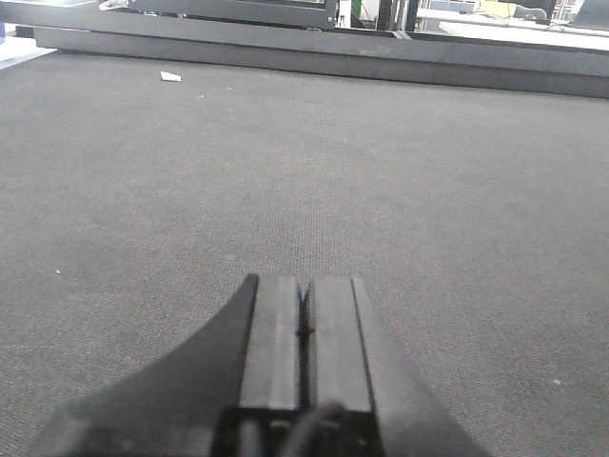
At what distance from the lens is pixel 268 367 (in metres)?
0.08

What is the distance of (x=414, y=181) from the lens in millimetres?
509

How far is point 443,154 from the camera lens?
1.932 feet

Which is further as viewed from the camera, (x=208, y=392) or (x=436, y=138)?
(x=436, y=138)

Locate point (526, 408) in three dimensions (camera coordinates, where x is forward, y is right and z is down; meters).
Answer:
(0.250, 0.122, 0.106)

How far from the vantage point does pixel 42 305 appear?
28.9 centimetres

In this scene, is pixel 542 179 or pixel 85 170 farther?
pixel 542 179

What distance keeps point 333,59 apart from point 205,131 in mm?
443

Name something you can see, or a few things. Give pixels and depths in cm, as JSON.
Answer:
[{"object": "little white scrap", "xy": [171, 76], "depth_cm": 79.5}]

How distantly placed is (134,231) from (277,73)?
620mm

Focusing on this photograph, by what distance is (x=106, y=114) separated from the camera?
613mm

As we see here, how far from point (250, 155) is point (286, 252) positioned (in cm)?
20.0

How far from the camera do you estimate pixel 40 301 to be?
0.956 feet

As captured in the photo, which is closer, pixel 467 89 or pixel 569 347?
pixel 569 347

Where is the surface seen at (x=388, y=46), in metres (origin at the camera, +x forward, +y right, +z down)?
(0.923, 0.185, -0.316)

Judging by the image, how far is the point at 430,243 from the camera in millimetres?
397

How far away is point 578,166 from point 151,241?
20.47 inches

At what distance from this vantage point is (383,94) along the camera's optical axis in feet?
2.73
